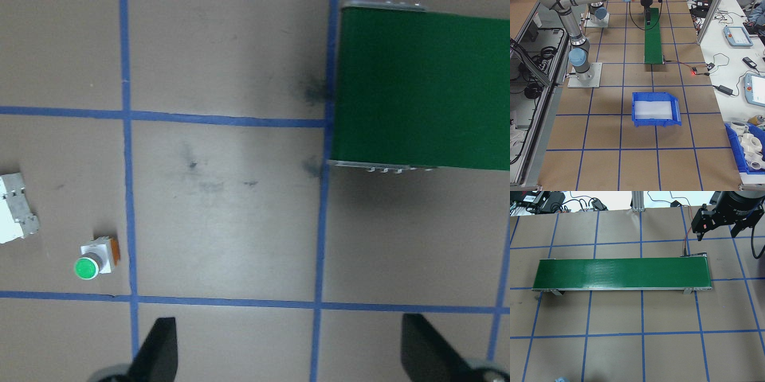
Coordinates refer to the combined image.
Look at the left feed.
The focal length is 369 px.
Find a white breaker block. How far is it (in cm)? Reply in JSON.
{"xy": [15, 217], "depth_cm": 43.4}
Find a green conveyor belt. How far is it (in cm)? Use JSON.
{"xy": [422, 87], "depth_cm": 37.2}
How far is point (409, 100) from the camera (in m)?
0.37
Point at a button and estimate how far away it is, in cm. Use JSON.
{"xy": [96, 259], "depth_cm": 42.2}
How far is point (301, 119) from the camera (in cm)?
44.6
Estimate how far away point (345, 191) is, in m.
0.46
